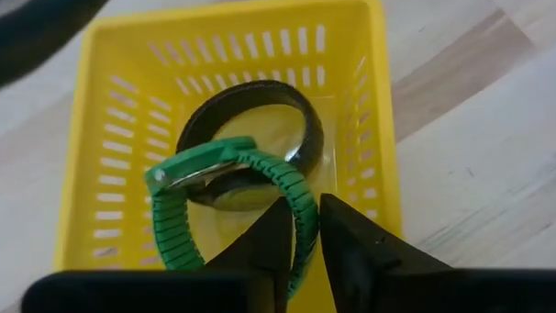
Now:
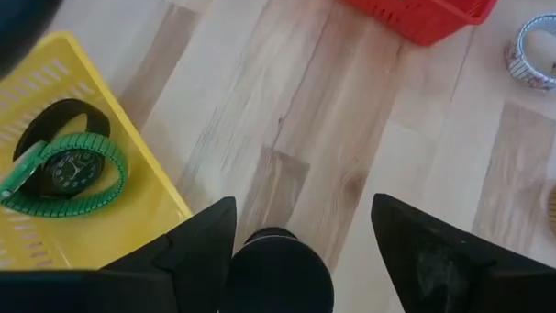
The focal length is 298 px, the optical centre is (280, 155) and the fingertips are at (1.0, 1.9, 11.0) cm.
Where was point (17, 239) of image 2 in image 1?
[137, 242]
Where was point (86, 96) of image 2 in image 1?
[312, 86]
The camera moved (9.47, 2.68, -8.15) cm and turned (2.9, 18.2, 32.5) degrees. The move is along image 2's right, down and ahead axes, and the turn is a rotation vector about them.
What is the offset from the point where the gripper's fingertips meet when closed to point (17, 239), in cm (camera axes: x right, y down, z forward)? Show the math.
Same point in image 1: (137, 242)
Lens distortion: small
Corrected for the turn = (137, 242) rotated by (-2.9, -18.2, -32.5) degrees = (94, 386)
Shift in y = 386 - 239 = 147 px
Pixels from centre = 386 - 155 = 231 px
Depth = (focal length * move down - pixels from centre * move ahead) / shift = (298 * 2.68 - 231 * (-8.15)) / 147 = (798.64 - (-1882.65)) / 147 = 2681.29 / 147 = 18.2 cm
Right of the camera: about -16.3 cm
Down from the camera: about 5.2 cm
From the fingertips = (right, down, depth) - fingertips = (-16.3, 5.2, 18.2) - (1.0, 1.9, 11.0) = (-17.3, 3.3, 7.2) cm
If I closed now, would that point be between the fingertips? no
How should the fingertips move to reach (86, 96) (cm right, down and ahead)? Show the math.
Same point in image 1: (312, 86)
Lens distortion: small
Corrected for the turn = (312, 86) rotated by (-2.9, -18.2, -32.5) degrees = (182, 119)
Shift in x = 182 - 86 = 96 px
Pixels from centre = 182 - 280 = -98 px
Depth = (focal length * move right - pixels from centre * move ahead) / shift = (298 * 9.47 - (-98) * (-8.15)) / 96 = (2822.06 - 798.7) / 96 = 2023.36 / 96 = 21.1 cm
Right of the camera = (x - centre x) * depth / focal length = (86 - 280) * 21.1 / 298 = -13.7 cm
Down from the camera = (y - centre y) * depth / focal length = (96 - 155) * 21.1 / 298 = -4.2 cm
From the fingertips = (right, down, depth) - fingertips = (-13.7, -4.2, 21.1) - (1.0, 1.9, 11.0) = (-14.7, -6.1, 10.1) cm
If I closed now, would that point be between the fingertips? no
